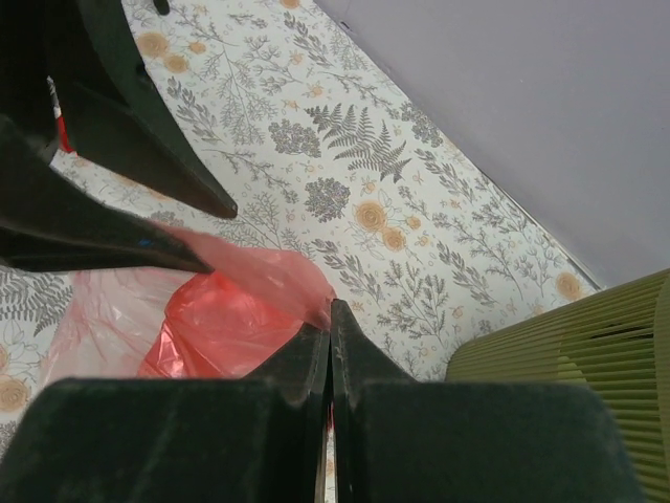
* **the surface at [202, 193] camera depth:** 18.3 cm
* **the surface at [226, 465] camera distance:** 3.0 cm
* **depth to the surface at [23, 405]:** 37.8 cm
* **the surface at [526, 220] depth estimate:** 57.7 cm
* **the surface at [526, 220] to the surface at [226, 465] dist:** 61.7 cm
* **the surface at [334, 121] depth (from camera):** 55.5 cm
* **range to the surface at [141, 222]:** 15.1 cm
* **sensor-to-surface at [216, 37] distance:** 55.4 cm
